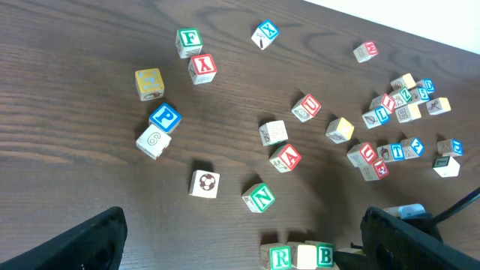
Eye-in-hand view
Looking down the gripper's axis, the fingertips are behind the yellow block at 148,79 by 24.0 cm.
For the fingers to line up with the yellow block at 148,79, the hand should shift 11.9 cm to the left.
Lining my fingers up with the pale block at 205,179 takes a sideways move of 4.5 cm to the left.
The pale block at 205,179 is at a depth of 30.5 cm.
